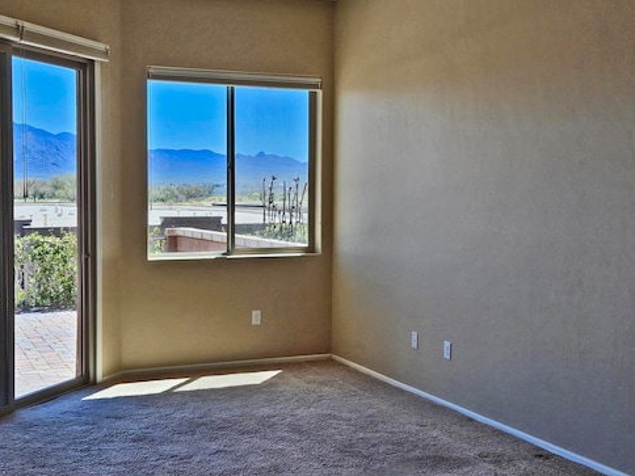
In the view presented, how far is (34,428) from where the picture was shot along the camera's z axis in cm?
419

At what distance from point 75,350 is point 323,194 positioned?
228 centimetres

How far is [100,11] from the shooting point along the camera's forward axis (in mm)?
5036

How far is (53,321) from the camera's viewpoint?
190 inches

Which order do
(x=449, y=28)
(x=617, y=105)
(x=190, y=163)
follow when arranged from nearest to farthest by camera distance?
(x=617, y=105)
(x=449, y=28)
(x=190, y=163)

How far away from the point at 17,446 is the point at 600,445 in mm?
3009

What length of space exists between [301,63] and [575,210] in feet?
9.17

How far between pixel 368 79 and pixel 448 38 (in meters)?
0.96

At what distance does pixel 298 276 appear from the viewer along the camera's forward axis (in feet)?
19.5

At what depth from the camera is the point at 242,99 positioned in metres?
5.74

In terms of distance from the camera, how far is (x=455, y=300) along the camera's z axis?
15.3ft

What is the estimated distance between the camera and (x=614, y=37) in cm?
355

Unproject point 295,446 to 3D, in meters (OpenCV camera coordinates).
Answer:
(-0.12, 1.13, 4.01)

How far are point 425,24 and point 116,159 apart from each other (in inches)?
93.3

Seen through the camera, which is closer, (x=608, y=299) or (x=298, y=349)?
(x=608, y=299)

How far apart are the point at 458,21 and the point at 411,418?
246 cm

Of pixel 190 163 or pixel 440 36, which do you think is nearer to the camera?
pixel 440 36

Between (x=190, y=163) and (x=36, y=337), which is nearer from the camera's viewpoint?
(x=36, y=337)

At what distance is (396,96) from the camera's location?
17.0ft

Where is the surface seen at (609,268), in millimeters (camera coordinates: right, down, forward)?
(1405, 144, 3617)

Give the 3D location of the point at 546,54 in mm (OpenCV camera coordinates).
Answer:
(1214, -977, 3944)

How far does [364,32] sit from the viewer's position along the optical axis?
554 cm

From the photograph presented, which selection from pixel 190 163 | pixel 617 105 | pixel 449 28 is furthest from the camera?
pixel 190 163
